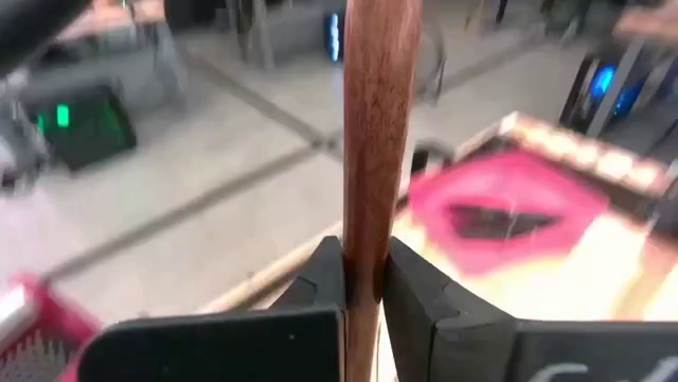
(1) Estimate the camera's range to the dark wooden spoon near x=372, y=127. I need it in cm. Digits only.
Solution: 7
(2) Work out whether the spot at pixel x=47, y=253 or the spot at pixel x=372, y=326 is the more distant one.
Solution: spot at pixel x=47, y=253
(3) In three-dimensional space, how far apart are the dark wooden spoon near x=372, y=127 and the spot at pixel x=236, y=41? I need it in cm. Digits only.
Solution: 482
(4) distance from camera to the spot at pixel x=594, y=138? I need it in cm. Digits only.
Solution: 197
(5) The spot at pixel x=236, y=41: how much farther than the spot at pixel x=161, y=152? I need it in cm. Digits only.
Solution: 186
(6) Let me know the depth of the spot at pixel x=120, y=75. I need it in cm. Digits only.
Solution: 249
